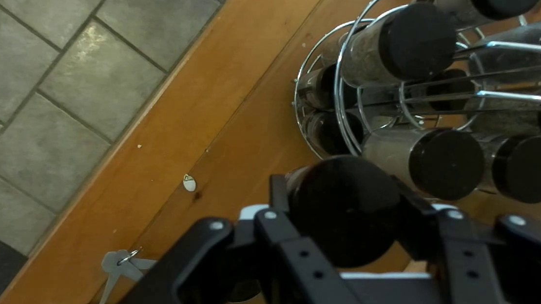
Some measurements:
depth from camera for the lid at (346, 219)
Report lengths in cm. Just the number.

14.0

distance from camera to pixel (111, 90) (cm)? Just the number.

121.0

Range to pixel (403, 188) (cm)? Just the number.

14.8

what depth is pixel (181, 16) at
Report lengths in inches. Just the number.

48.2

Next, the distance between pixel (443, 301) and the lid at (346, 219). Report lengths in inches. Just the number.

2.3

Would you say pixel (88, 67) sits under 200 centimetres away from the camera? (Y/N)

Y

